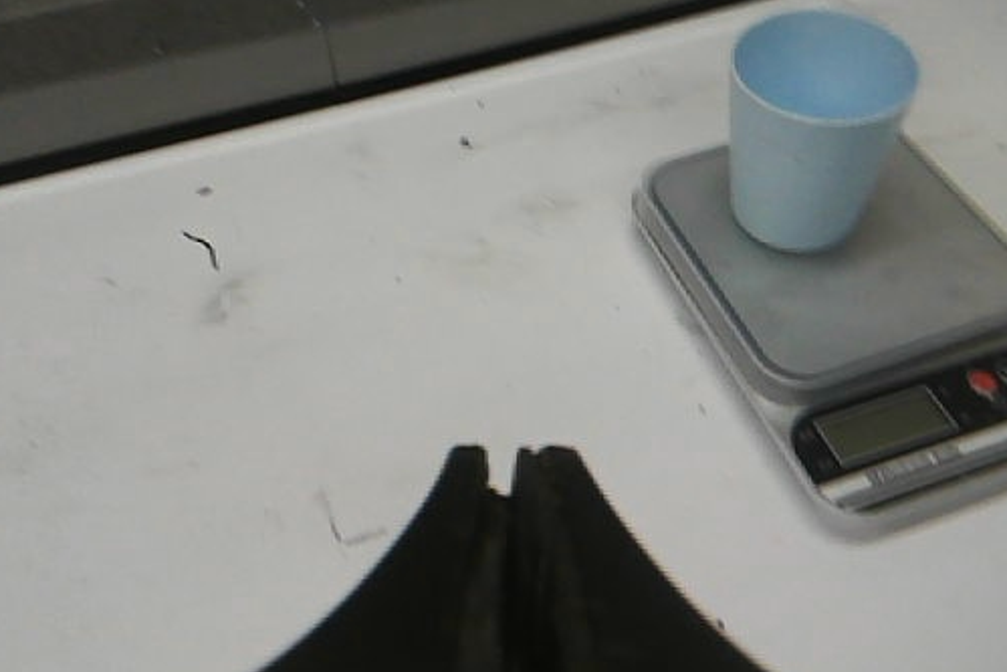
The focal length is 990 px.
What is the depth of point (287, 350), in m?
0.471
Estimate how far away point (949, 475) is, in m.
0.394
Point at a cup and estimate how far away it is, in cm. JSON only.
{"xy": [818, 128], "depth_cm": 38.3}
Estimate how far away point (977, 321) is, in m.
0.426
